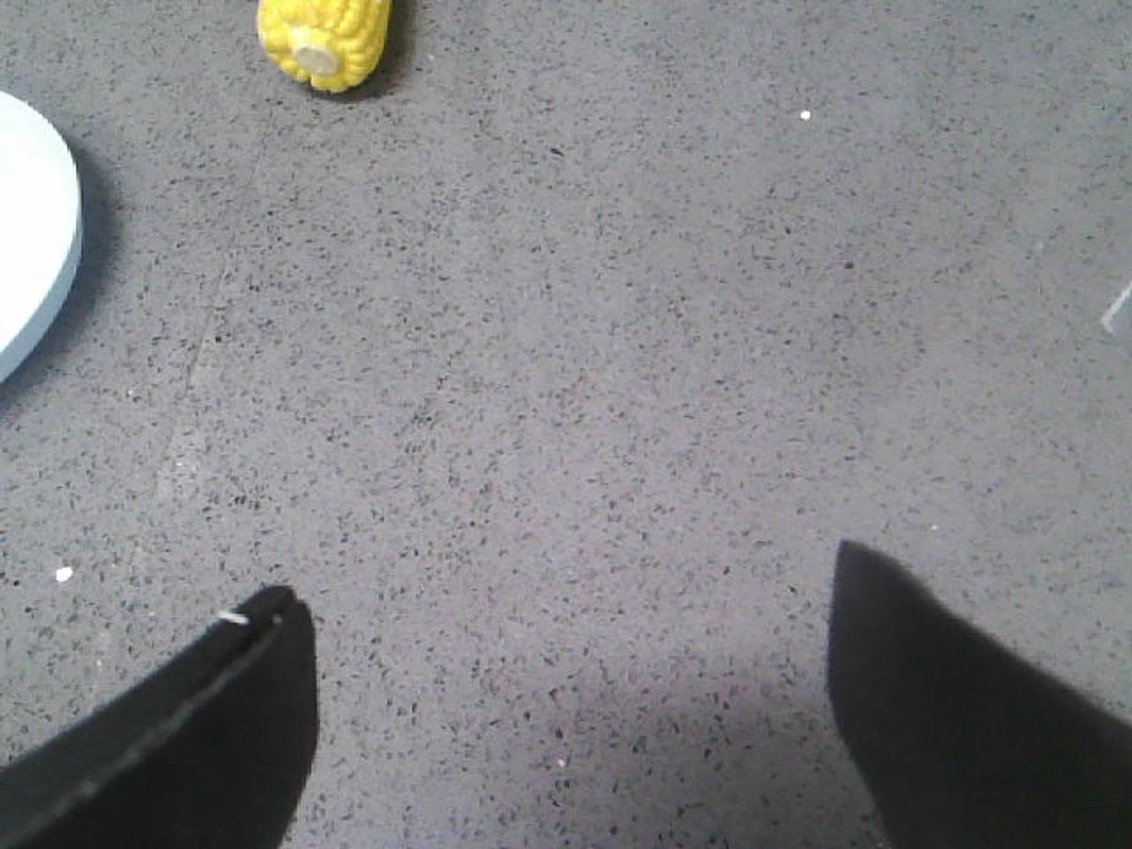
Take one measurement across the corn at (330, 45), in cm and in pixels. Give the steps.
Actual size ≈ 4.7 cm
Edges: (264, 45), (382, 45)
Size in pixels = 382 - 264 = 118 px
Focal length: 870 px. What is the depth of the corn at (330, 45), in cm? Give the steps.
Distance from the camera = focal length * actual size / size in pixels = 870 * 4.7 / 118 = 34.7 cm
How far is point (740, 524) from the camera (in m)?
0.28
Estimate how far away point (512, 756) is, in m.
0.24
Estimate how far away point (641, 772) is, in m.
0.24
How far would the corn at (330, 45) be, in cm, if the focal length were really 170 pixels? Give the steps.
Distance from the camera = focal length * actual size / size in pixels = 170 * 4.7 / 118 = 6.8 cm
